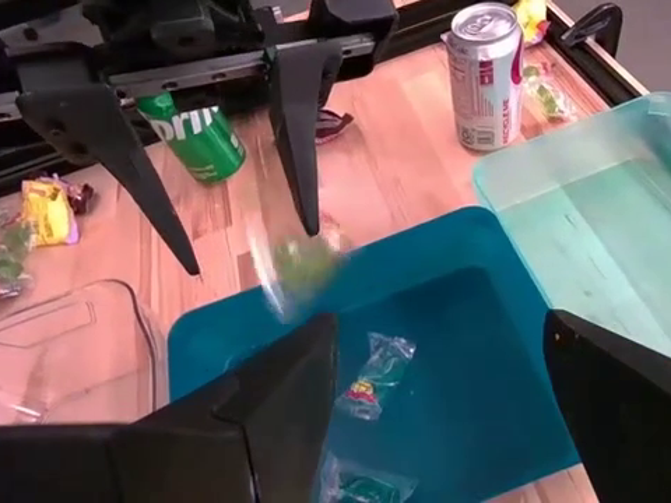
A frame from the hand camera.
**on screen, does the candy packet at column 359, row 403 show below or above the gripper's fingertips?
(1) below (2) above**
(1) below

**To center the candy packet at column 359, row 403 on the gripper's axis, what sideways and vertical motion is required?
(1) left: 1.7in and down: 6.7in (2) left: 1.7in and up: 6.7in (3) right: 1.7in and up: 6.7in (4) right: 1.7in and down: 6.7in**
(1) left: 1.7in and down: 6.7in

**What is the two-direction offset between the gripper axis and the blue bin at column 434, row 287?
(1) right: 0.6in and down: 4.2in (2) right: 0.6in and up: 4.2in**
(1) right: 0.6in and down: 4.2in

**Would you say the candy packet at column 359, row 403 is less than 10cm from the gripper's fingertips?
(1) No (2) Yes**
(1) No

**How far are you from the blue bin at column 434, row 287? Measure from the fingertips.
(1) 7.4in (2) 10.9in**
(2) 10.9in

